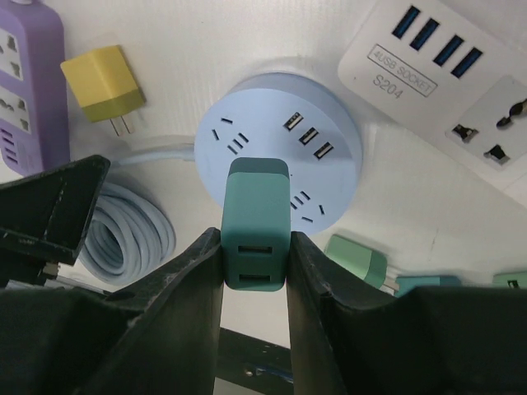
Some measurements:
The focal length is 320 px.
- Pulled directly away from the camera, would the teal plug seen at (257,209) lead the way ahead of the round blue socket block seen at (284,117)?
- no
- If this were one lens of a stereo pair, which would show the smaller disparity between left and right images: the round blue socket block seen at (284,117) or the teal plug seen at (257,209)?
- the round blue socket block
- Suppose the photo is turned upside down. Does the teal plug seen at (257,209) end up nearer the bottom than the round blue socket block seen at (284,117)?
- no
